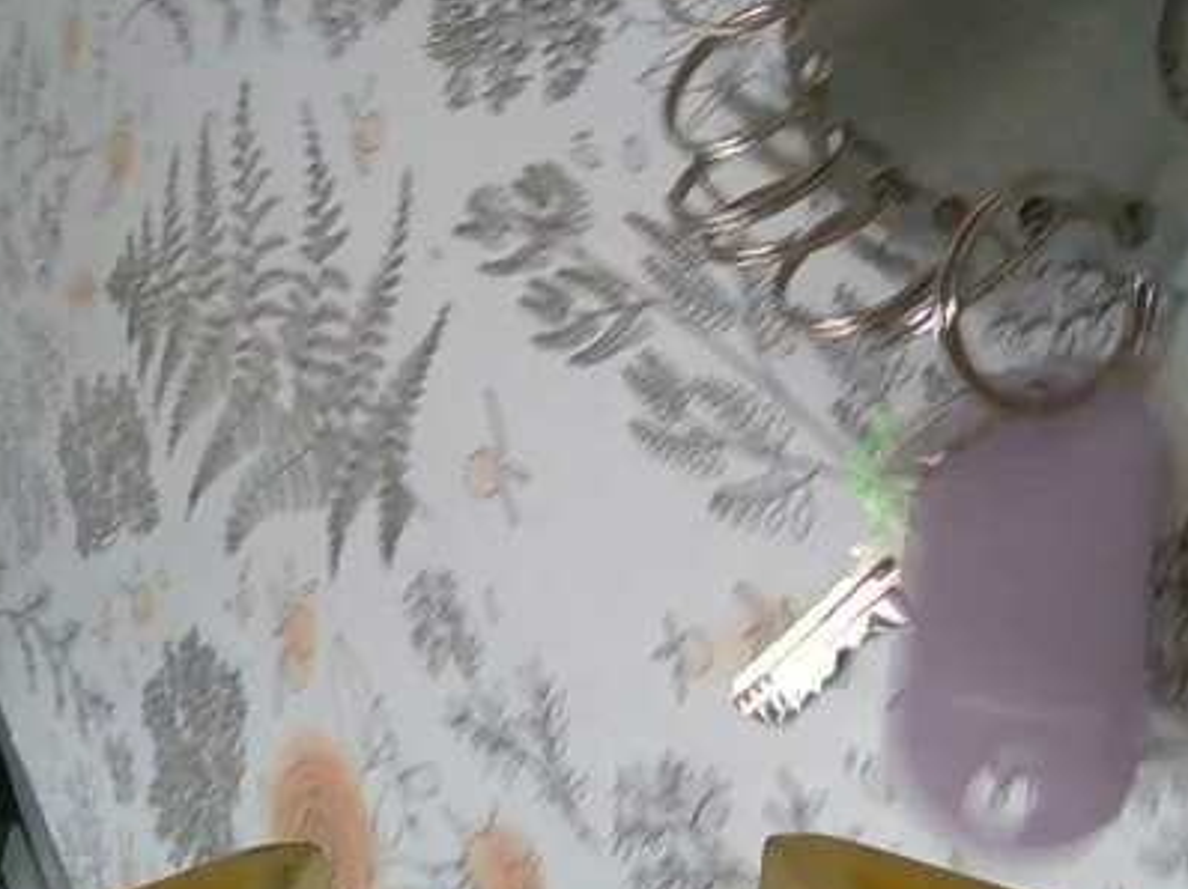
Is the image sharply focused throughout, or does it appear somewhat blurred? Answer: Somewhat blurred
Actual length of the purple oval tag located at 1025,630, please. Answer: Measured along its longest side, the purple oval tag located at 1025,630 is about 46 millimeters.
Depth comparison between the purple oval tag located at 1025,630 and the floral table located at 165,332: which is farther? Answer: Seen from the camera, of the purple oval tag located at 1025,630 and the floral table located at 165,332 the further one is the floral table.
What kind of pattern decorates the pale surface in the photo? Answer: The pale surface is decorated with grey fern-like and leafy plant motifs and small orange accents.
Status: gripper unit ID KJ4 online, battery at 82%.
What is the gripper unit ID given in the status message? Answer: KJ4
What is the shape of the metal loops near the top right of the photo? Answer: The metal loops are round rings.
